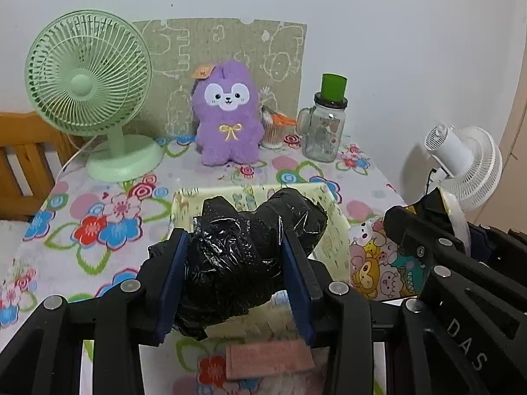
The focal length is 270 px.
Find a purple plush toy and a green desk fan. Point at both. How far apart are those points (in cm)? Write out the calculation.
Purple plush toy: at (225, 100), depth ≈ 51.8 cm
Green desk fan: at (88, 67), depth ≈ 32.6 cm
Difference across the image ≈ 19.5 cm
Depth difference = 51.8 - 32.6 = 19.2 cm
Straight-line distance = √(difference across the image² + depth difference²) = √(19.5² + 19.2²) = 27.4 cm
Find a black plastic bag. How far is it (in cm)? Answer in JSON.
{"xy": [234, 250], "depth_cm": 10.5}
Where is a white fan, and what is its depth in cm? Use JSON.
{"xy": [456, 152], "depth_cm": 55.3}
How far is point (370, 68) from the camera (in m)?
0.597
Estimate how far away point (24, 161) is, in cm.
60.0
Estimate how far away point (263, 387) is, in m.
0.202
